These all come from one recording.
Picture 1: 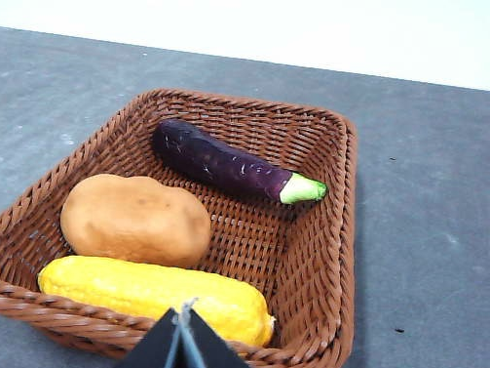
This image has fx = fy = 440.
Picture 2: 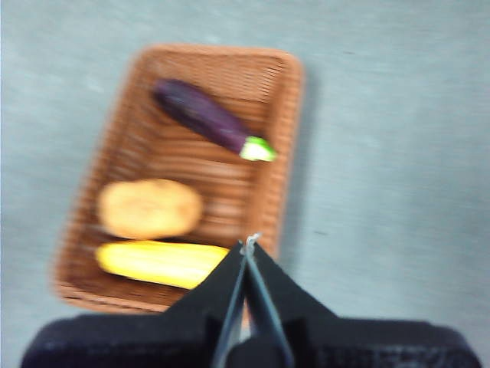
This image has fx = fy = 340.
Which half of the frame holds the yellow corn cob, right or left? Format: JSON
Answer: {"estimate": "left"}
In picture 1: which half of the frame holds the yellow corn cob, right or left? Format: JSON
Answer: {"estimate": "left"}
